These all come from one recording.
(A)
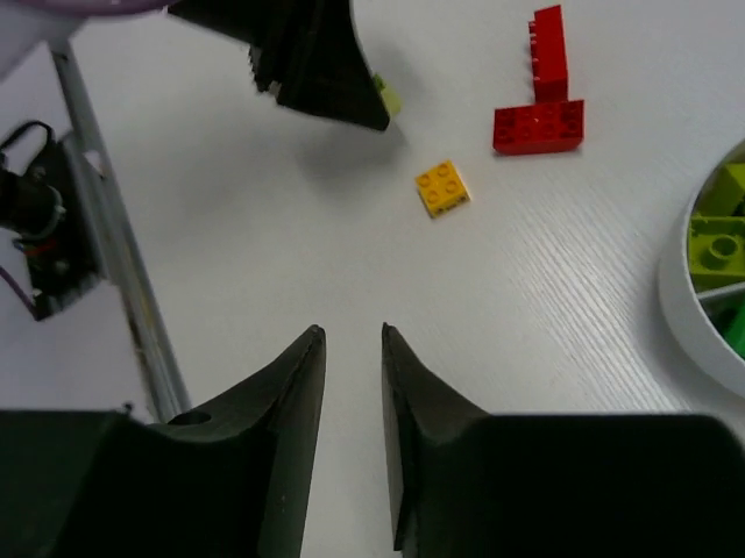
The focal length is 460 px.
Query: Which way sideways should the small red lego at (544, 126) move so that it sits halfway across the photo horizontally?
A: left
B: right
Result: A
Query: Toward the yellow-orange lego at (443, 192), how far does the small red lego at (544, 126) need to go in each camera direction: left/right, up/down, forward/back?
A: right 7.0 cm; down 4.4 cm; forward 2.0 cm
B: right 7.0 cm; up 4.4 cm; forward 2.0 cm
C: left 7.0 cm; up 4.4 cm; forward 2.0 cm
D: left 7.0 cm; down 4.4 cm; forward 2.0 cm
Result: D
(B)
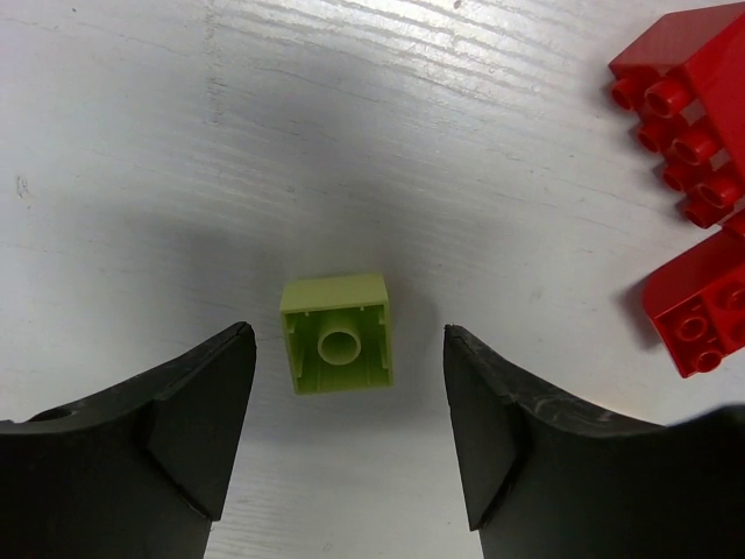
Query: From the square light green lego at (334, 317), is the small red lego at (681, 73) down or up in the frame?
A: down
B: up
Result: B
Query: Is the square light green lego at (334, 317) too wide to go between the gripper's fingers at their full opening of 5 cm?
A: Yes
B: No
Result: B
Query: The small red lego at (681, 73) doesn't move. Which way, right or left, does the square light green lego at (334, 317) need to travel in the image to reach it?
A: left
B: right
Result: B
